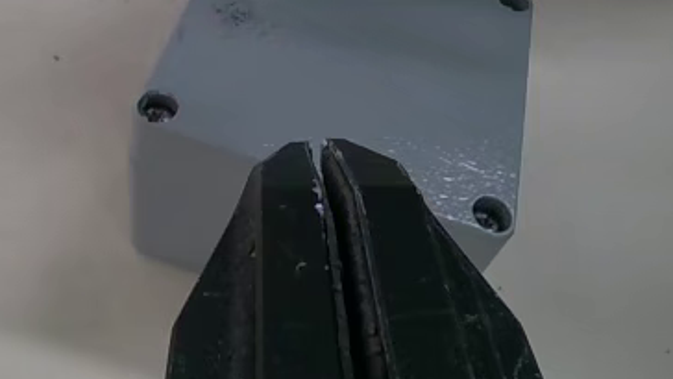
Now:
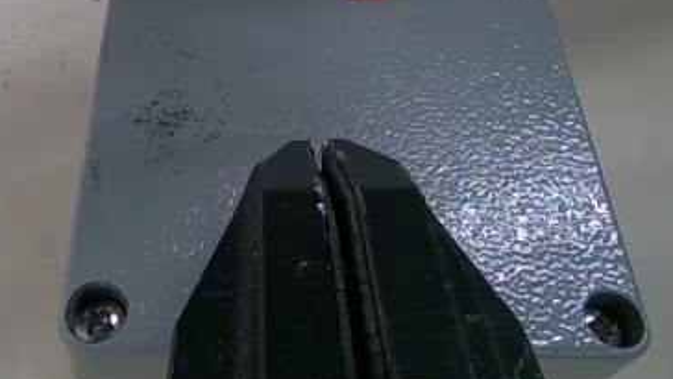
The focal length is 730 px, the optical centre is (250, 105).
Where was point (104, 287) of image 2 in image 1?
[167, 96]
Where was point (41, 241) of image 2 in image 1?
[120, 106]
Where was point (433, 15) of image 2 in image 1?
[439, 11]
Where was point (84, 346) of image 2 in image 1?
[144, 123]
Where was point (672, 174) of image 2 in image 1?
[617, 209]
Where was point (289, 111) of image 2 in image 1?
[313, 38]
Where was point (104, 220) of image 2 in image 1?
[172, 62]
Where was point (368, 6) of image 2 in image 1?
out of view
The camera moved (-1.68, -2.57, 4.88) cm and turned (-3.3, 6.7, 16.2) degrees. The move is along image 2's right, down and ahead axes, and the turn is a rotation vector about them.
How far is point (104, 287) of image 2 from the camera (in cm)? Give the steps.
In image 1: (167, 96)
Lens distortion: small
Without the rotation = (167, 96) rotated by (3.3, -6.7, -16.2) degrees = (75, 90)
Parallax in y = 90 - 287 = -197 px
Pixels from centre = 90 - 105 = -15 px
Depth = (focal length * move down - pixels from centre * move ahead) / parallax = (730 * (-2.57) - (-15) * 4.88) / (-197) = (-1876.1 - (-73.2)) / (-197) = -1802.9 / (-197) = 9.2 cm
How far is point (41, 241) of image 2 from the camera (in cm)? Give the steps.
In image 1: (120, 106)
Lens distortion: small
Without the rotation = (120, 106) rotated by (3.3, -6.7, -16.2) degrees = (30, 113)
Parallax in y = 113 - 241 = -128 px
Pixels from centre = 113 - 105 = 8 px
Depth = (focal length * move down - pixels from centre * move ahead) / parallax = (730 * (-2.57) - 8 * 4.88) / (-128) = (-1876.1 - 39.04) / (-128) = -1915.14 / (-128) = 15.0 cm
